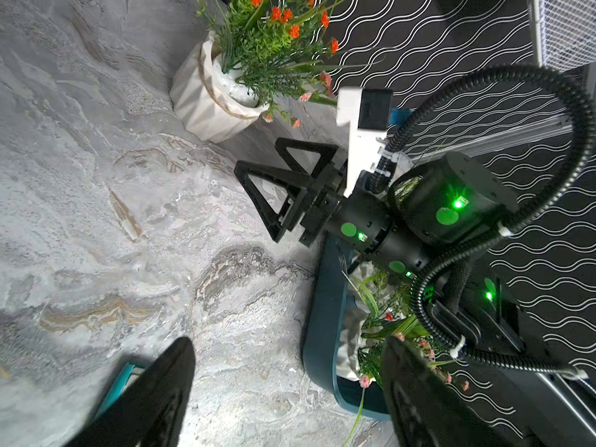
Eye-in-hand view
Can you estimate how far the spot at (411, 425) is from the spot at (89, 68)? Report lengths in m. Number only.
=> 0.330
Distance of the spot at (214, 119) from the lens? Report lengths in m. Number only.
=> 0.255
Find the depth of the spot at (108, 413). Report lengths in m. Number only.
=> 0.061
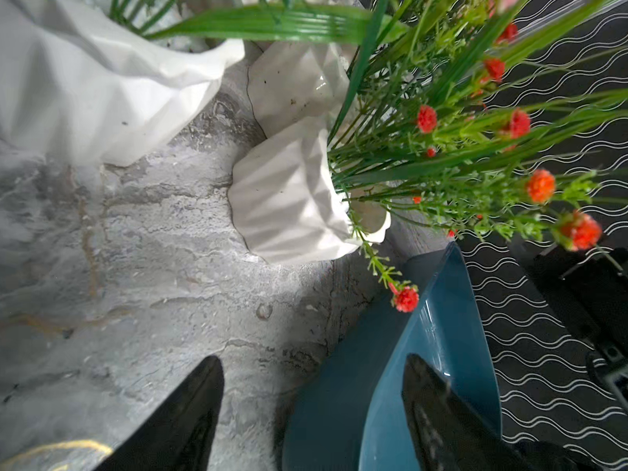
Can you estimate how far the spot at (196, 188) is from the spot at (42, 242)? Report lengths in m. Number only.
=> 0.074
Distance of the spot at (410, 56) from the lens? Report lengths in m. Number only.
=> 0.114
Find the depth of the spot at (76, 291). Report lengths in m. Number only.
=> 0.114
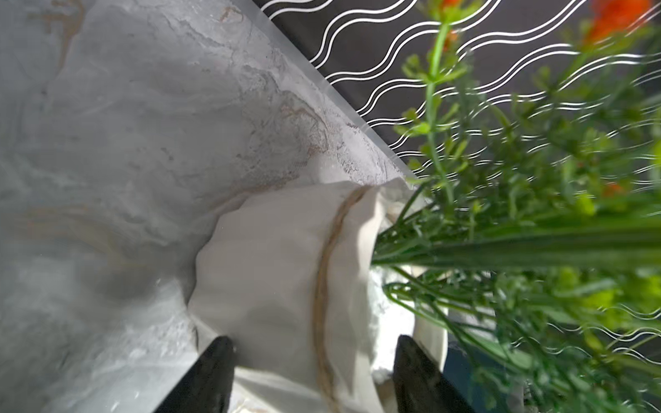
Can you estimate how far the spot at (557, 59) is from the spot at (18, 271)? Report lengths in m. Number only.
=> 0.357
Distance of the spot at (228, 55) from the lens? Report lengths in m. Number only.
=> 0.147
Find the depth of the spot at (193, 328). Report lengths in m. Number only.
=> 0.116
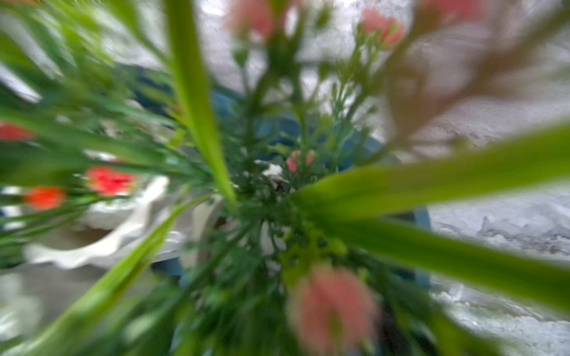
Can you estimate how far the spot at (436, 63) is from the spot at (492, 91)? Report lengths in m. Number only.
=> 0.059
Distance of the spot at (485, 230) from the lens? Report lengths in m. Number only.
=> 0.168
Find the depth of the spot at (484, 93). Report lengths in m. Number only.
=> 0.205
